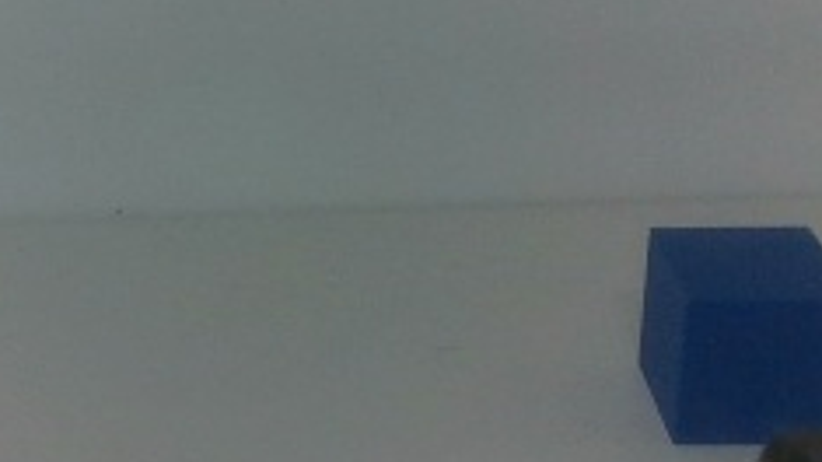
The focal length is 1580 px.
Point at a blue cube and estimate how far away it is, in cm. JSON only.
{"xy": [746, 299], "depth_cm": 45.9}
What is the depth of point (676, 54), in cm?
62.6
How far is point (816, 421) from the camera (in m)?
0.47
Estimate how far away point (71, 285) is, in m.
0.60
